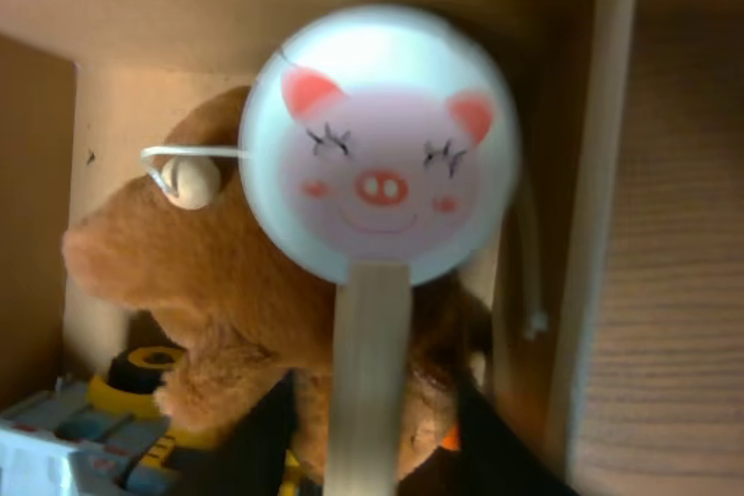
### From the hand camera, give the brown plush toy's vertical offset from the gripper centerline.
up 0.9 inches

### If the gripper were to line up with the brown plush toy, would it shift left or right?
left

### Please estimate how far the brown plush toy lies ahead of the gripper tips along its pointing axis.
0.7 inches

